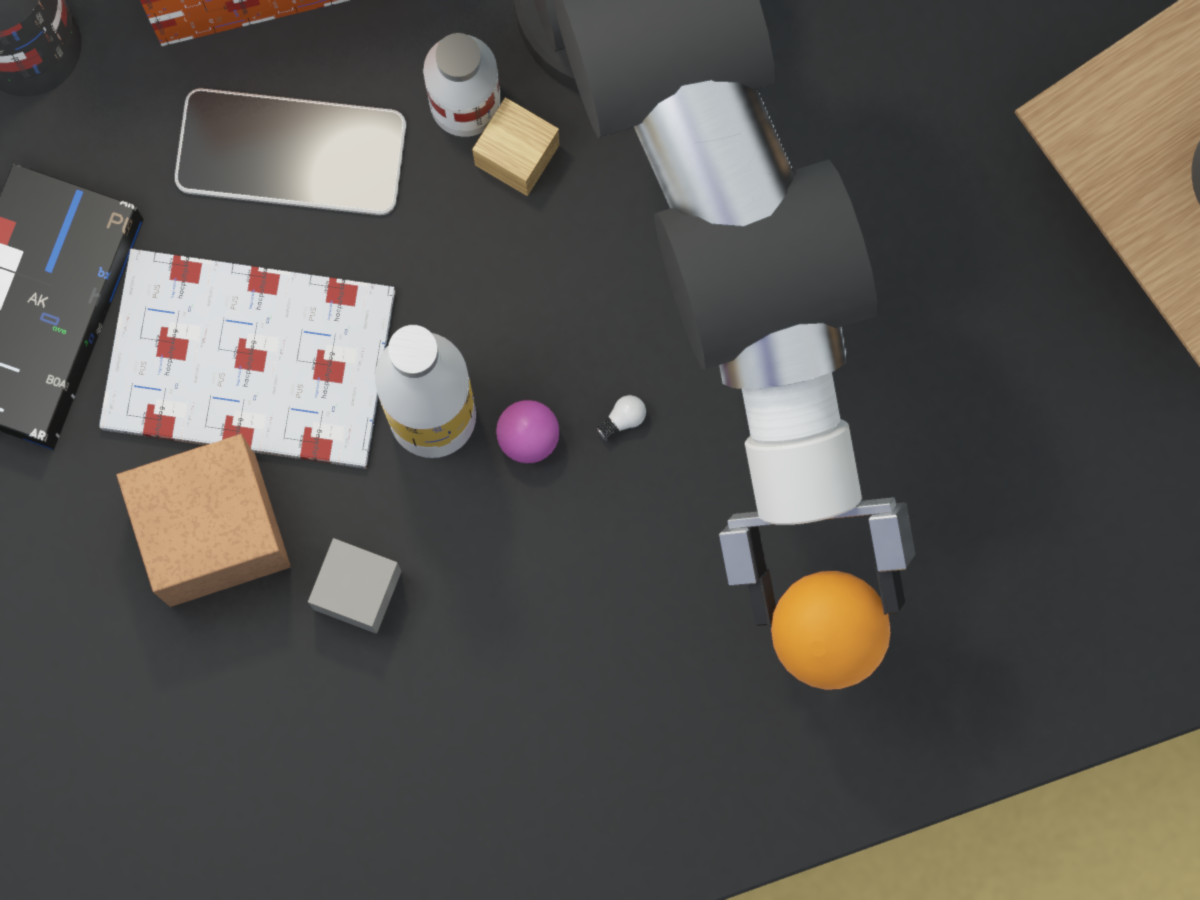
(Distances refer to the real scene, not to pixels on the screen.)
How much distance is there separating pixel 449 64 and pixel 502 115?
81 mm

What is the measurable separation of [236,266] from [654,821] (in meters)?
0.477

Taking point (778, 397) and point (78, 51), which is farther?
point (78, 51)

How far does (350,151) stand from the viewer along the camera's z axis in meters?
2.226

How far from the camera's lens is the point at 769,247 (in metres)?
1.976

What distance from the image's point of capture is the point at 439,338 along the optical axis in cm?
206.2

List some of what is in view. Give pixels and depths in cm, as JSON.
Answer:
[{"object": "block", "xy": [354, 586], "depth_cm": 213.8}, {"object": "book", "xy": [247, 358], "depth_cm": 219.7}]

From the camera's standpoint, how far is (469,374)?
86.93 inches

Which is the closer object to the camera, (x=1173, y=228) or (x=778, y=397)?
(x=778, y=397)

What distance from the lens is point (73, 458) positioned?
2199mm

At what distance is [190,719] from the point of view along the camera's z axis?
216.9 cm

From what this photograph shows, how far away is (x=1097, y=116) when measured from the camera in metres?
2.173

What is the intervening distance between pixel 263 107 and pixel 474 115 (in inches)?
6.12

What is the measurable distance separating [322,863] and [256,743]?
93 millimetres

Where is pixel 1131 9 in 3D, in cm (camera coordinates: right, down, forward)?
(37.4, -31.0, 225.0)

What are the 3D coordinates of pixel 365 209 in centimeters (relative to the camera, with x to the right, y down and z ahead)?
(-16.3, -16.7, 221.9)

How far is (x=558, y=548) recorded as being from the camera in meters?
2.188
